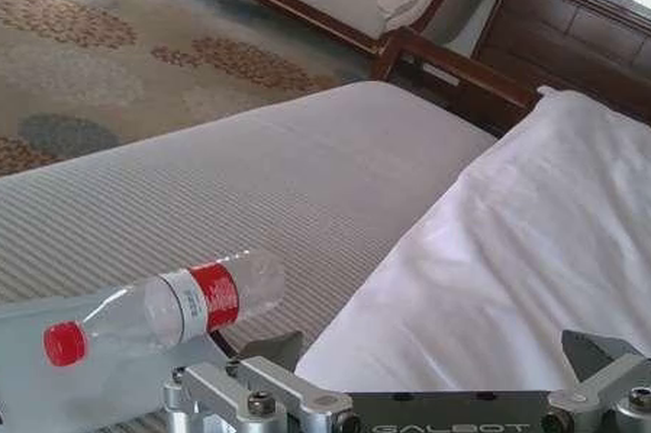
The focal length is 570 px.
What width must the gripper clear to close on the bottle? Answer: about 58 millimeters
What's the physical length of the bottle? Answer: about 211 millimeters
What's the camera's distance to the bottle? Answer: about 471 millimeters
